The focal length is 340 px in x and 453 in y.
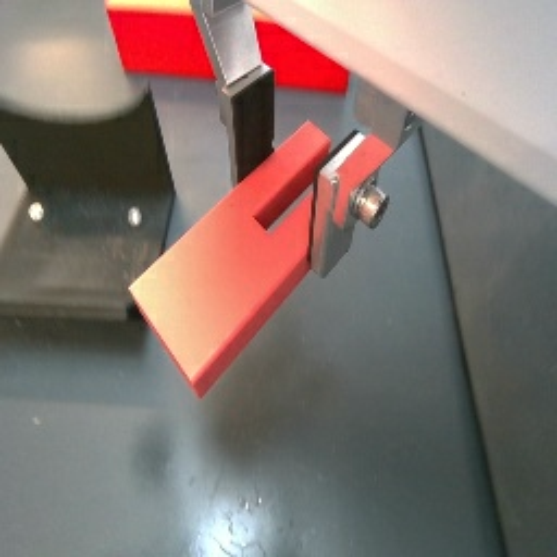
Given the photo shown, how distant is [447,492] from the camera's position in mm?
185

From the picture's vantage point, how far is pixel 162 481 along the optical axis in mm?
187

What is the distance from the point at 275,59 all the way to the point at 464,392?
262 mm

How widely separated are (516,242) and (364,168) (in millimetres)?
151

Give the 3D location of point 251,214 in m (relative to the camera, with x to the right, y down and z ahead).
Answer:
(-0.009, -0.021, 0.147)

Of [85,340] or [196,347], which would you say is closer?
[196,347]

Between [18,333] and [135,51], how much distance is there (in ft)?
0.744

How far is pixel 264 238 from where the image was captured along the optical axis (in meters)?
0.143

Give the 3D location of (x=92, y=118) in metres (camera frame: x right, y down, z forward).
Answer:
(-0.121, -0.081, 0.228)

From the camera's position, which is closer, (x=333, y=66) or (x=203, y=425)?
(x=203, y=425)

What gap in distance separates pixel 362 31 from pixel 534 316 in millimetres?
180

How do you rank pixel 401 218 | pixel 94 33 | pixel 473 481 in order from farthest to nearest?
1. pixel 94 33
2. pixel 401 218
3. pixel 473 481

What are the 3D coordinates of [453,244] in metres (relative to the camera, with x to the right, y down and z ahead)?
(0.129, -0.018, 0.239)

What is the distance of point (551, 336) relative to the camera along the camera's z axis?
178mm

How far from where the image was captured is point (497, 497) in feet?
0.576

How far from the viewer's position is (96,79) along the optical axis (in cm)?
34.3

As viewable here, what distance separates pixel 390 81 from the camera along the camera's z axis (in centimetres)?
7.1

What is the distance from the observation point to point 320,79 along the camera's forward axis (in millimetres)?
325

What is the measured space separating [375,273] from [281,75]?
179 mm

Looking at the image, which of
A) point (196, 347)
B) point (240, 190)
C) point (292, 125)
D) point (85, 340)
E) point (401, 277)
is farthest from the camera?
point (292, 125)

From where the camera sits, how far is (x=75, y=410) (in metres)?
0.204

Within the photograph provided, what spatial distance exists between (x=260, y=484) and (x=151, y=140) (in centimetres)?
18.3
